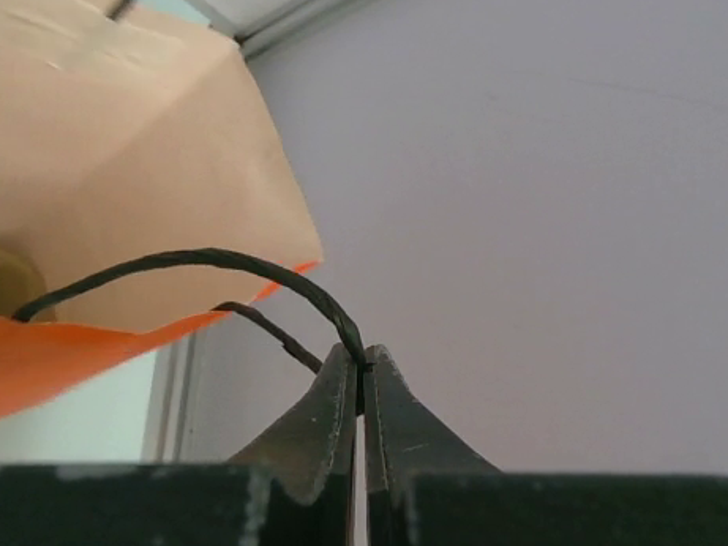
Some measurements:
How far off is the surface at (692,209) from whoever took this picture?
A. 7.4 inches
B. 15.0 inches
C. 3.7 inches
B
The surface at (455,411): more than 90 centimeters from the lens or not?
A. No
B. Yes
A
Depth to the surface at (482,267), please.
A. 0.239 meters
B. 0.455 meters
B
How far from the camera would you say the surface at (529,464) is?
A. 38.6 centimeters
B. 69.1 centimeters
A
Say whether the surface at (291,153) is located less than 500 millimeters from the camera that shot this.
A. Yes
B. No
B
